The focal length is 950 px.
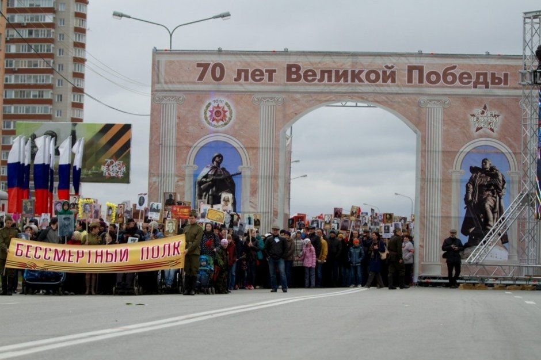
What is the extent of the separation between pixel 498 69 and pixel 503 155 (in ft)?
9.40

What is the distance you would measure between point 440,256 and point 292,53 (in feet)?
27.1

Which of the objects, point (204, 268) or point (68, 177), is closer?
point (204, 268)

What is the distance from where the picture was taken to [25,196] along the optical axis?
104 ft

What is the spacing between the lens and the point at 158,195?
104 ft

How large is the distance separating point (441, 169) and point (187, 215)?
33.7ft

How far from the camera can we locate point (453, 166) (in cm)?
3148

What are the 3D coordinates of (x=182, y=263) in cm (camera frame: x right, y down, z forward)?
(-192, 182, 2091)

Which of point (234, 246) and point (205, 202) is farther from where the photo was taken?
point (205, 202)

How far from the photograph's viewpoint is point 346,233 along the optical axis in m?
31.1

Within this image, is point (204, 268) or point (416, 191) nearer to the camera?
point (204, 268)

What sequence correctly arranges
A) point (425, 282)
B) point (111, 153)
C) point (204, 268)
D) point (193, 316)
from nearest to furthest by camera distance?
point (193, 316) < point (204, 268) < point (425, 282) < point (111, 153)

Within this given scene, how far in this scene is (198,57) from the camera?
32.0 m

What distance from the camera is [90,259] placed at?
21.0 m

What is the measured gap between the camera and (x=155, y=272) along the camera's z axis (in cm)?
2123

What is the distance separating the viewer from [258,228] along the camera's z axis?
3044 centimetres

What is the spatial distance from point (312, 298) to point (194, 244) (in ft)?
10.9

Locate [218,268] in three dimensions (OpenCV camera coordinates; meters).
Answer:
(-1.21, 2.06, 22.25)

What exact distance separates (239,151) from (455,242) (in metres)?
7.93

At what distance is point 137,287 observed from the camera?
2111cm

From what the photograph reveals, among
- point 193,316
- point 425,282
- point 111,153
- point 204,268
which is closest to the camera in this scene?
point 193,316

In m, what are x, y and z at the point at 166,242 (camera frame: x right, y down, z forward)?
(-2.32, 1.39, 21.20)

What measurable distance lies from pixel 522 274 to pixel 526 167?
3547 mm
